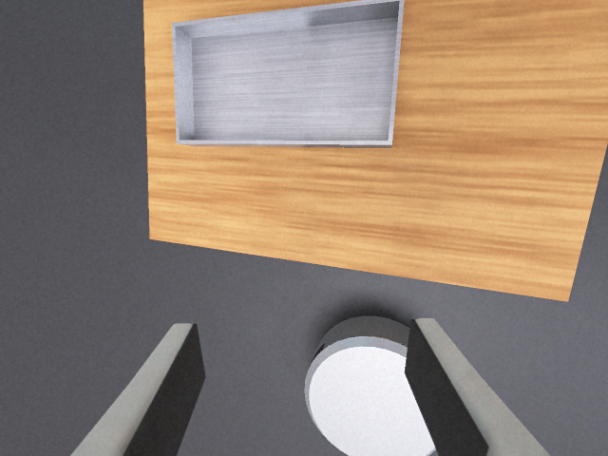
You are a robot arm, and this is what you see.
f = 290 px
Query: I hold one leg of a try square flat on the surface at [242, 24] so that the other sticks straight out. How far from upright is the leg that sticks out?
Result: about 90 degrees
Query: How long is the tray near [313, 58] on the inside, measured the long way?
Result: about 134 mm
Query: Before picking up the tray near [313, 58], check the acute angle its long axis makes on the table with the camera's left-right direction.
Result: about 2 degrees
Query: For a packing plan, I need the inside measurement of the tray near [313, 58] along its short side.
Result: about 68 mm
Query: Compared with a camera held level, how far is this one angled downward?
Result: about 72 degrees
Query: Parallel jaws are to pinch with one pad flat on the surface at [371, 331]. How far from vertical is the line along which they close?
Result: about 90 degrees
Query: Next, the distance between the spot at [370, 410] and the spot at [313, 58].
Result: about 214 mm
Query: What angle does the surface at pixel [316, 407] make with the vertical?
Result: about 89 degrees
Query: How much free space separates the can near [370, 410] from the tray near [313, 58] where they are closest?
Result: about 108 mm
